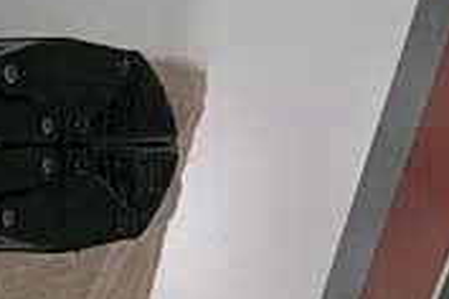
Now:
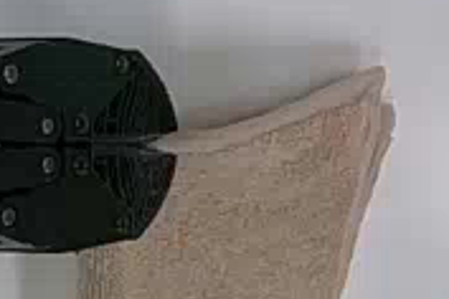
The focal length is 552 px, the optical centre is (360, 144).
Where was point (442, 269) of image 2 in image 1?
[295, 246]
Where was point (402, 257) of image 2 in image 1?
[239, 231]
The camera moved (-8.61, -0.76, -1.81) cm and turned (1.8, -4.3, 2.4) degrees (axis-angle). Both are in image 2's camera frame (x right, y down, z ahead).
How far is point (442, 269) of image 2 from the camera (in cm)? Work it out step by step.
Same point in image 1: (295, 246)
Lens distortion: small
Without the rotation = (295, 246) rotated by (-1.8, 4.3, -2.4) degrees = (341, 265)
Disparity in x = 341 - 442 = -101 px
Pixels from centre = 341 - 360 = -19 px
Depth = (focal length × move right - pixels from centre × move ahead) / disparity = (552 × (-8.61) - (-19) × (-1.81)) / (-101) = (-4752.72 - 34.39) / (-101) = -4787.11 / (-101) = 47.4 cm
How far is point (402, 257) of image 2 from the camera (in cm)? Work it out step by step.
Same point in image 1: (239, 231)
Lens distortion: small
Without the rotation = (239, 231) rotated by (-1.8, 4.3, -2.4) degrees = (285, 252)
Disparity in x = 285 - 402 = -117 px
Pixels from centre = 285 - 360 = -75 px
Depth = (focal length × move right - pixels from centre × move ahead) / disparity = (552 × (-8.61) - (-75) × (-1.81)) / (-117) = (-4752.72 - 135.75) / (-117) = -4888.47 / (-117) = 41.8 cm
